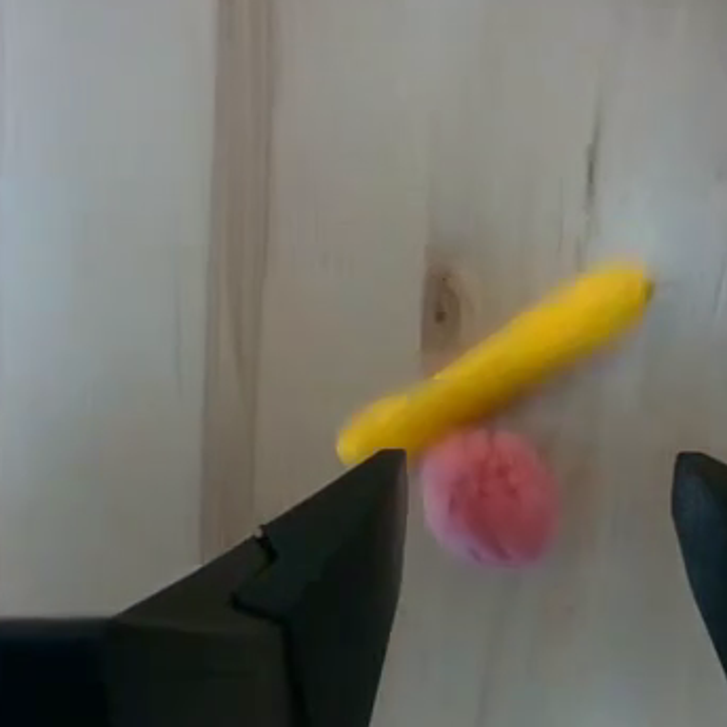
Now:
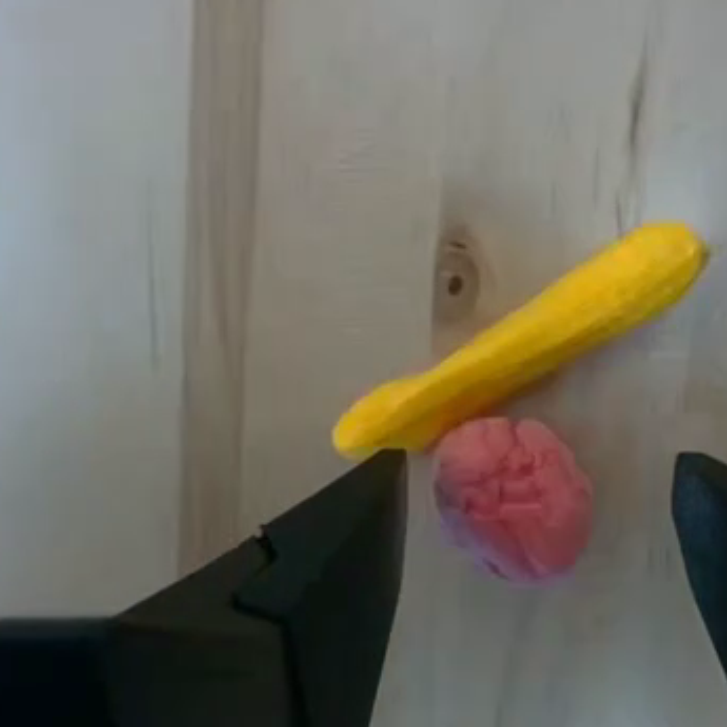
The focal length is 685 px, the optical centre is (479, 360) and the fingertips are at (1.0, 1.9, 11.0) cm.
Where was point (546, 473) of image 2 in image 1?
[519, 475]
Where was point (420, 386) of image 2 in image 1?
[412, 401]
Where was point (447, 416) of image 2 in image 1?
[435, 427]
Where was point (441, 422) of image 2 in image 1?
[429, 432]
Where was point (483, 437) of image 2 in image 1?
[465, 444]
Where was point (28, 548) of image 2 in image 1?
[62, 551]
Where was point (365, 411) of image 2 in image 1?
[365, 424]
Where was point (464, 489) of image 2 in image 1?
[450, 490]
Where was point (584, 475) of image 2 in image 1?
[552, 476]
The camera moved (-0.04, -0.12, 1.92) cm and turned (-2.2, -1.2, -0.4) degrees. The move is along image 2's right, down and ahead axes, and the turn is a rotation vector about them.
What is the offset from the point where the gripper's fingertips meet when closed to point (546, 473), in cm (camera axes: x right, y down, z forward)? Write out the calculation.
Same point in image 1: (519, 475)
Lens distortion: small
Without the rotation = (519, 475) rotated by (2.2, 1.2, 0.4) degrees = (532, 449)
Parallax in y = 449 - 473 = -24 px
Pixels from centre = 449 - 360 = 89 px
Depth = (focal length · move down - pixels from centre · move ahead) / parallax = (685 · (-0.12) - 89 · 1.92) / (-24) = (-82.2 - 170.88) / (-24) = -253.08 / (-24) = 10.5 cm
Right of the camera = (x - centre x) · depth / focal length = (546 - 479) · 10.5 / 685 = 1.0 cm
Down from the camera = (y - centre y) · depth / focal length = (473 - 360) · 10.5 / 685 = 1.7 cm
Offset = (right, down, depth) - fingertips = (1.0, 1.7, 10.5) - (1.0, 1.9, 11.0) = (0.0, -0.2, -0.5) cm
Between the fingers? yes
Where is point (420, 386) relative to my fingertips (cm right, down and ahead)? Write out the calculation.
Same point in image 1: (412, 401)
Lens distortion: small, but there's too little parallax to triangulate reliably
Depth ≈ 11.2 cm
Right of the camera = (x - centre x) · depth / focal length = (420 - 479) · 11.2 / 685 = -1.0 cm
Down from the camera = (y - centre y) · depth / focal length = (386 - 360) · 11.2 / 685 = 0.4 cm
Offset = (right, down, depth) - fingertips = (-1.0, 0.4, 11.2) - (1.0, 1.9, 11.0) = (-2.0, -1.5, 0.2) cm
Between the fingers? maybe
